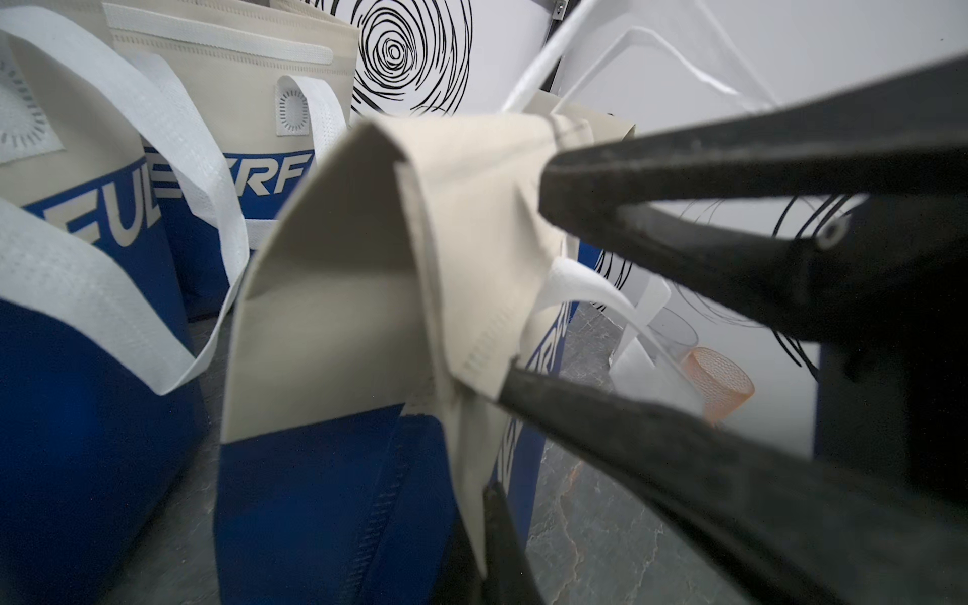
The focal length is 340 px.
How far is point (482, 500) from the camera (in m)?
0.080
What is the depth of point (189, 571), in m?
0.197
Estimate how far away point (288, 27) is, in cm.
21.5
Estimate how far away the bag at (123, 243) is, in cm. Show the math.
True size ~ 21.7 cm
Opposite edges: (123, 59), (123, 550)
Size in the image = 550 - 59 = 491 px
Distance from the camera = focal length * true size / size in the image = 340 * 21.7 / 491 = 15.0 cm
